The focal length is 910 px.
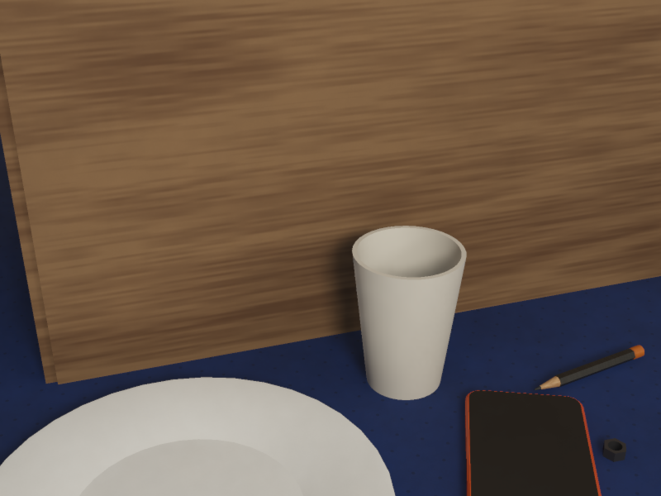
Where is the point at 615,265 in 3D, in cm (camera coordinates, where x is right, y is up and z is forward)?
(22.9, -1.4, 72.9)

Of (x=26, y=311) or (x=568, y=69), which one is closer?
(x=568, y=69)

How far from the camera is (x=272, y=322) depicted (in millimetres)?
651

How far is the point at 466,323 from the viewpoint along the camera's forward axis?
68.6 cm

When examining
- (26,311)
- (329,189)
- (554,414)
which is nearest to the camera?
(554,414)

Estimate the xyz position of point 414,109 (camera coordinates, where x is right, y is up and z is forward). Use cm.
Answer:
(5.6, 9.3, 60.8)

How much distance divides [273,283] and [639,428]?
0.260 meters

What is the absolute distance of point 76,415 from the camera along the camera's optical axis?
0.567 m

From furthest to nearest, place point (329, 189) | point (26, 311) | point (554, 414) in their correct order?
point (26, 311) > point (329, 189) > point (554, 414)

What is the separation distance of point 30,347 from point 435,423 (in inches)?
11.73

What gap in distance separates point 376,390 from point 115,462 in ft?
0.578

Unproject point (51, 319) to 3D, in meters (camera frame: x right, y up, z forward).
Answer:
(-0.183, -0.047, 0.595)

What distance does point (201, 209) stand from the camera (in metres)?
0.593

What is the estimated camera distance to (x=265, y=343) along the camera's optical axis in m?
0.657

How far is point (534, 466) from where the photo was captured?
1.753 ft

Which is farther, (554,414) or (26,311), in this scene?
(26,311)

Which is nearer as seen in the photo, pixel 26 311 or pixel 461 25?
pixel 461 25

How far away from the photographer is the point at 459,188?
25.52 inches

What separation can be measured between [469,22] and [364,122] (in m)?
0.094

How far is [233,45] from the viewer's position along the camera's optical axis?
55.0 cm

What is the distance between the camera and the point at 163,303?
2.021 feet

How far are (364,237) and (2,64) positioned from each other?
0.801 ft

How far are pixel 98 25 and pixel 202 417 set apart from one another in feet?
0.808
